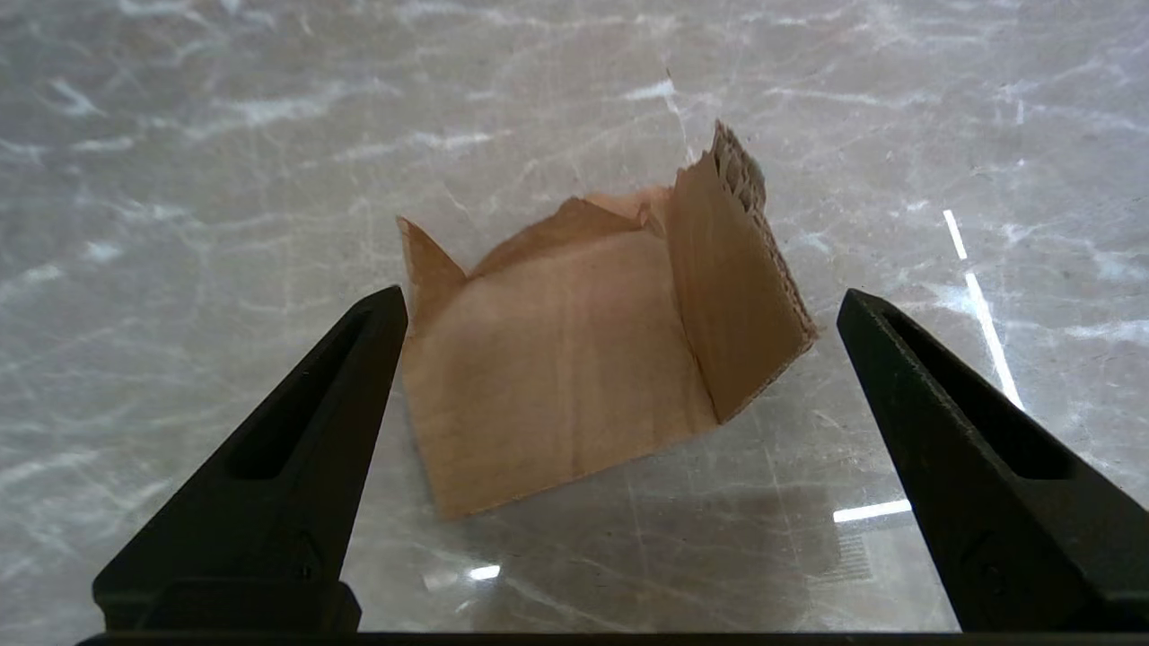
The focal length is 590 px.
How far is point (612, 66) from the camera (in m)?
0.204
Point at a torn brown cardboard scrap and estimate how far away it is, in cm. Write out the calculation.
Position in the image: (552, 364)
Endpoints: (562, 206), (638, 456)
Size in pixels = √((638 - 562)² + (456 - 206)²) = 261 px
Real size ≈ 7.7 cm
Depth = focal length · real size / size in pixels = 590 · 7.7 / 261 = 17.4 cm
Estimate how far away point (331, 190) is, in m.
0.198
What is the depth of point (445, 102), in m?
0.205
